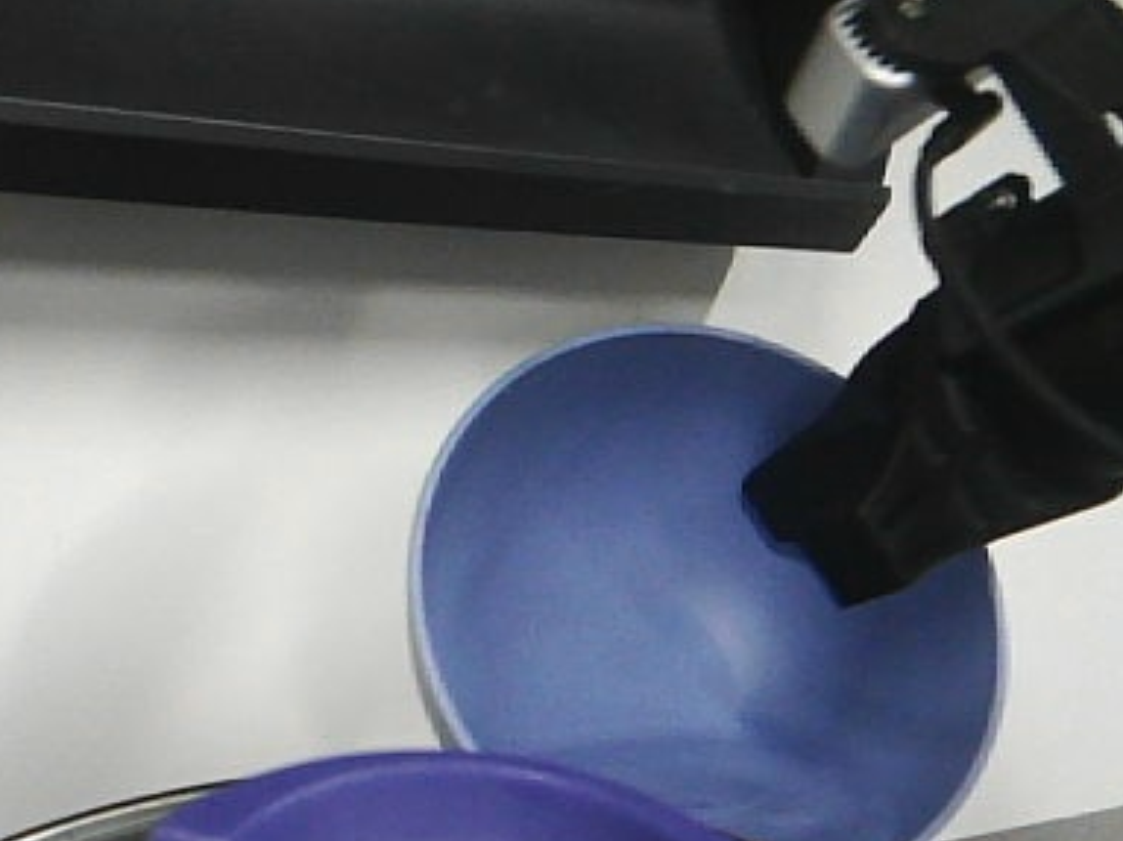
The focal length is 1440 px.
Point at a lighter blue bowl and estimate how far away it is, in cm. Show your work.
Pixel: (608, 622)
Edge pixels: (428, 482), (1000, 676)
Size in the image = sqrt((1000 - 428)^2 + (676 - 482)^2) = 604 px
Real size: about 14.1 cm
Distance = focal length * real size / size in the image = 1440 * 14.1 / 604 = 33.6 cm
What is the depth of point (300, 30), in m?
0.412
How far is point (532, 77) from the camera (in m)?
0.449
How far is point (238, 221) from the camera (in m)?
0.471
